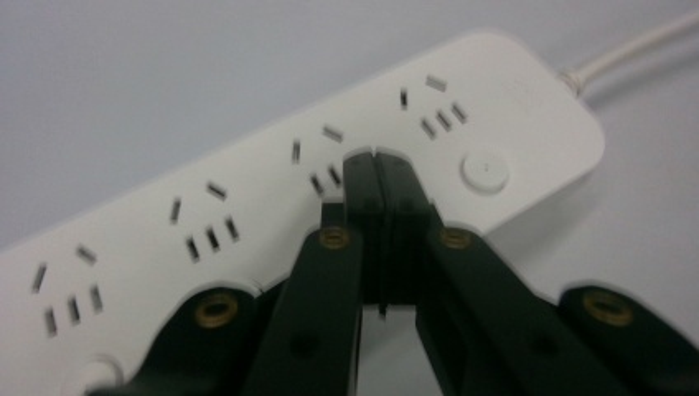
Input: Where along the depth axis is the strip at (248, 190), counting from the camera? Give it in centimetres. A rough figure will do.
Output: about 11cm
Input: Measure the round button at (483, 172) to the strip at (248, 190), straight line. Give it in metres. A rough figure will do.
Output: about 0.08m
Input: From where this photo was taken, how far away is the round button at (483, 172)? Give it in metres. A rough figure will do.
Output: about 0.11m
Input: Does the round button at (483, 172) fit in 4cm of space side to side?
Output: yes
